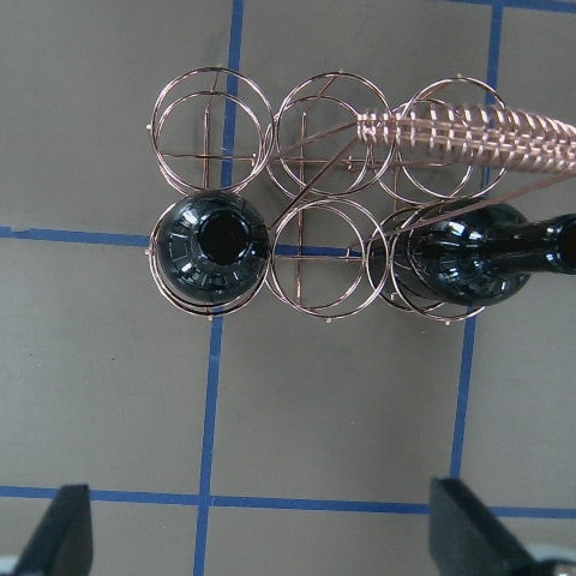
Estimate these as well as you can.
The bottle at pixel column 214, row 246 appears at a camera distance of 25.1 cm.
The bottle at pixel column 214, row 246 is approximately 7.0 cm in width.
